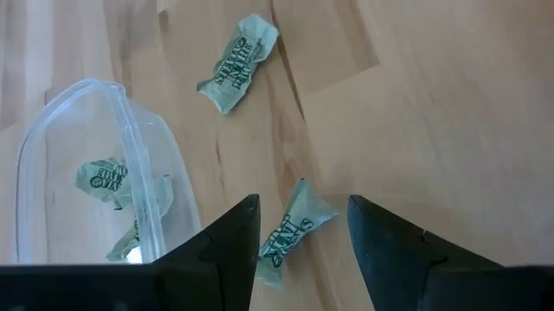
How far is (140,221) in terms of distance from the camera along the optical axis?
0.122 m

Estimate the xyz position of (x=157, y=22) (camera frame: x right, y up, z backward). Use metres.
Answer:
(-0.092, 0.102, -0.209)

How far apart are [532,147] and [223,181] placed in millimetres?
142

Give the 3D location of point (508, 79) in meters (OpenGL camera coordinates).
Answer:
(0.093, 0.032, -0.113)

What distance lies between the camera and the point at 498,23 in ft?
0.386

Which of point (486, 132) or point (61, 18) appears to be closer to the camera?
point (486, 132)

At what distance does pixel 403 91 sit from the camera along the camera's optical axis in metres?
0.129

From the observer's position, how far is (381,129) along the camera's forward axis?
13.0 centimetres

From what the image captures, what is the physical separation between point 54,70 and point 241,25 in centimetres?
21.0

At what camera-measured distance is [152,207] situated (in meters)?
0.124

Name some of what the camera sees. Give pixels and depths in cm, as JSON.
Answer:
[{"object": "sachet", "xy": [293, 232], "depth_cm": 12.5}]

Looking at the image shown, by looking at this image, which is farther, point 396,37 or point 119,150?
point 119,150

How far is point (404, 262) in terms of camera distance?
0.067 m

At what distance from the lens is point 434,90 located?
124 mm

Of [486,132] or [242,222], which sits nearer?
[242,222]

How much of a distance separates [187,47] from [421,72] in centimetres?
14.8

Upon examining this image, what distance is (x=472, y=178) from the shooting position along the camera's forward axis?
0.370ft

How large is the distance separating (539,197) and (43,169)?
1.082 feet
